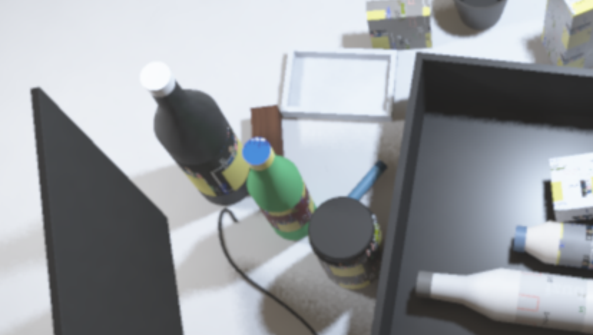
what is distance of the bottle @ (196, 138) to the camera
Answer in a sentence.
The bottle @ (196, 138) lies at roughly 1.09 m from the camera.
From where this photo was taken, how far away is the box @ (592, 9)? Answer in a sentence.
The box @ (592, 9) lies at roughly 1.10 m from the camera.
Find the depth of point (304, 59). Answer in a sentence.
From where the picture was taken, point (304, 59) is about 1.32 m away.
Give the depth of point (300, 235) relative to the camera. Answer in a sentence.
The scene depth at point (300, 235) is 1.22 m.
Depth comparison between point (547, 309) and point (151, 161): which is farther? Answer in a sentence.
Between point (547, 309) and point (151, 161), the more distant from the lens is point (151, 161).
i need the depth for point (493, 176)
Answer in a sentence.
From where the picture was taken, point (493, 176) is about 1.22 m away.
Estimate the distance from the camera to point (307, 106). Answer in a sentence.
Point (307, 106) has a depth from the camera of 1.29 m.
